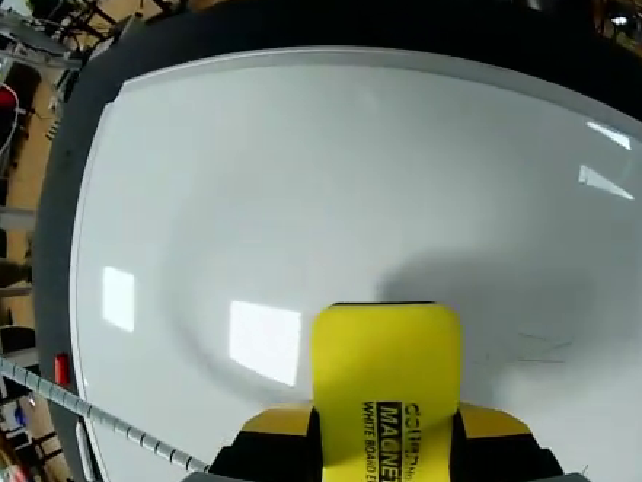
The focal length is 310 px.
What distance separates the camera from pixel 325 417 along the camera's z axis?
0.09 metres

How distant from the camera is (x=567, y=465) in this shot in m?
0.10

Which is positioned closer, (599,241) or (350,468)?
(350,468)

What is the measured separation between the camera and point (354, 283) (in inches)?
5.96

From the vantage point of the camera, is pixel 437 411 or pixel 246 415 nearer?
pixel 437 411

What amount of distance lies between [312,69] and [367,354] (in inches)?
6.45

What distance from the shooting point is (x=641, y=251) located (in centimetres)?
10.4

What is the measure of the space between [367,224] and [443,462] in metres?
0.11

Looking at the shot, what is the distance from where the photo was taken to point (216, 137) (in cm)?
18.4

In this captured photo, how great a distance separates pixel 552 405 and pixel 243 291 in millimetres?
187

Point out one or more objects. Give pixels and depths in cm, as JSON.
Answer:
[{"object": "eraser", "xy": [387, 382], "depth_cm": 8.6}, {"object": "board", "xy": [348, 194], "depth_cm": 15.6}]

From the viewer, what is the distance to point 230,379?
6.63 inches

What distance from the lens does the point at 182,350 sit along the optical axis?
0.18 meters

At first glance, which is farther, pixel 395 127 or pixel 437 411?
pixel 395 127

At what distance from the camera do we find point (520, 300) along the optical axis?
0.416 ft

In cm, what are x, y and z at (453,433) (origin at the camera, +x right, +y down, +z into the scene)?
(4.0, 6.2, 7.7)

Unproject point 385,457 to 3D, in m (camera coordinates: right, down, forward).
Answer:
(0.018, 0.071, 0.081)

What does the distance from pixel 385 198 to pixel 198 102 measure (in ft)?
0.50
